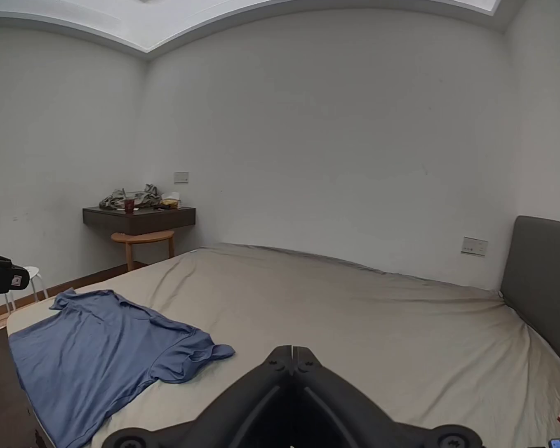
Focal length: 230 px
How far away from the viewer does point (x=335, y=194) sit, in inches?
55.0in.
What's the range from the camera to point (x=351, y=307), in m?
0.835m.
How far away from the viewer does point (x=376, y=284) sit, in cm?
109.7cm.
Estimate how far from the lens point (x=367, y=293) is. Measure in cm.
97.5cm.
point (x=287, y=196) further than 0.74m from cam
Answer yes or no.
Yes.
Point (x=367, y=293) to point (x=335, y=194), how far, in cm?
65.0cm.
